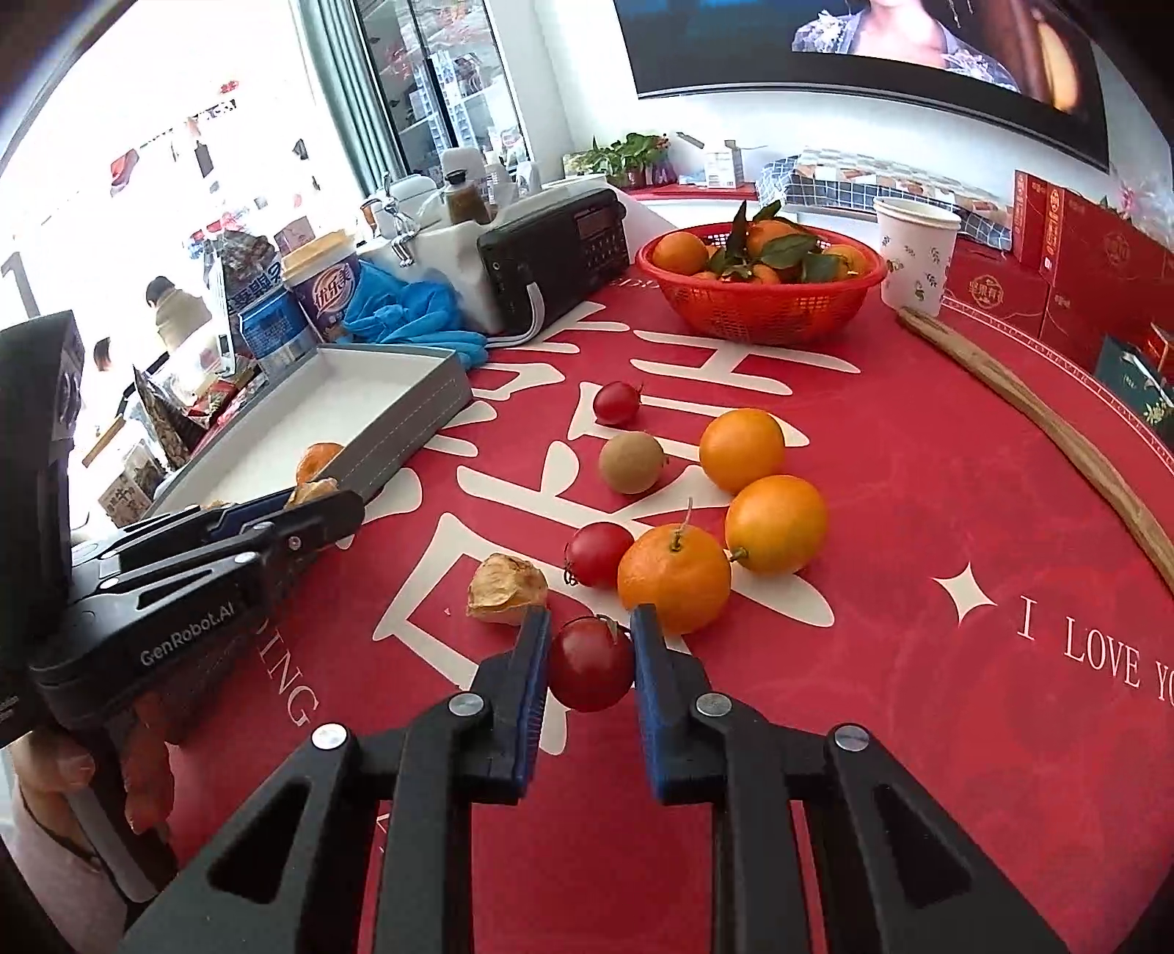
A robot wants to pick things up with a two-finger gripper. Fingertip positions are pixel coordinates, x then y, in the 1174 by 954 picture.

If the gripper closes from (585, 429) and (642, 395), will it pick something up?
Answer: Yes

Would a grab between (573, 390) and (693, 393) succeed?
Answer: No

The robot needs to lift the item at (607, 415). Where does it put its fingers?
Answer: [[560, 410], [685, 417]]

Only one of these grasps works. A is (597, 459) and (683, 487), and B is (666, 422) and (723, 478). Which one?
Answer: A

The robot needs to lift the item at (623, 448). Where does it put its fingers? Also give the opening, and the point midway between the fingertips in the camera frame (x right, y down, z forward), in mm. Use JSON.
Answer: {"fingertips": [[568, 467], [712, 478]], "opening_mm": 63, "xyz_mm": [19, -13, 190]}

